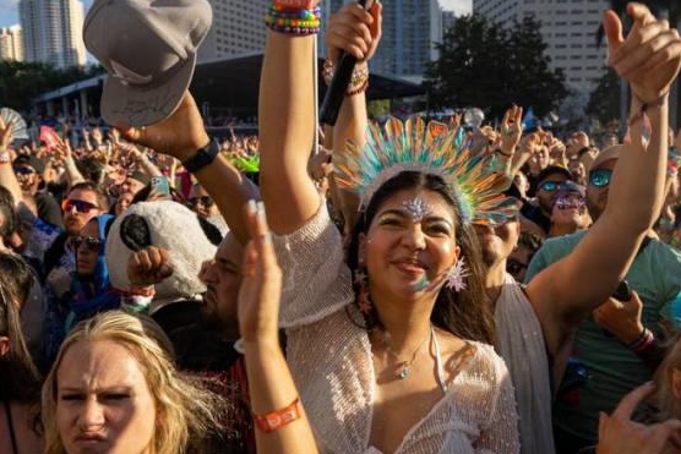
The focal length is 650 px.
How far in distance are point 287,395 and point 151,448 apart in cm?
57

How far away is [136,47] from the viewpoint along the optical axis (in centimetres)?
177

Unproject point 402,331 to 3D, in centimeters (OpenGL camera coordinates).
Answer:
(18, -31, -195)

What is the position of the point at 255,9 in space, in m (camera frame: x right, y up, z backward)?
(-10.37, 26.39, -78.48)

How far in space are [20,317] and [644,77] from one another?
7.51 ft

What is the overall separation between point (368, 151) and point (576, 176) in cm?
482

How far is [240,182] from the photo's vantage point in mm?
1960

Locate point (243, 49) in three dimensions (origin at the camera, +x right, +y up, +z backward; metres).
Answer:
(-11.96, 21.70, -79.16)

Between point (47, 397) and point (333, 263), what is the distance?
908 mm

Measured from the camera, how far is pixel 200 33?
1.91 metres

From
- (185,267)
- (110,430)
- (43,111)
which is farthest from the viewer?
(43,111)

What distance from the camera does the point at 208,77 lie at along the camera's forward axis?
47728 millimetres

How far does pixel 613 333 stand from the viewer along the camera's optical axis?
2636 mm

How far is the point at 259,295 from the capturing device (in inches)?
53.0

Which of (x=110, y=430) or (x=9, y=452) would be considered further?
(x=9, y=452)

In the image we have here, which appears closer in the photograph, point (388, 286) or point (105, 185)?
point (388, 286)

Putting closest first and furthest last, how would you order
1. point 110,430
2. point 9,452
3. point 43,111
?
point 110,430, point 9,452, point 43,111

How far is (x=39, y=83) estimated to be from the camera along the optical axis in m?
64.1

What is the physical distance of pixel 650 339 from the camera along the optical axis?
2.61 meters

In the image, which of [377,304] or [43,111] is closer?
[377,304]

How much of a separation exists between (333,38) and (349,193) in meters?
0.52

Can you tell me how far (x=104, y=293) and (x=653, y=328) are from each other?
2.46 meters

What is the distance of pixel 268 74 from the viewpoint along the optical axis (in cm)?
174
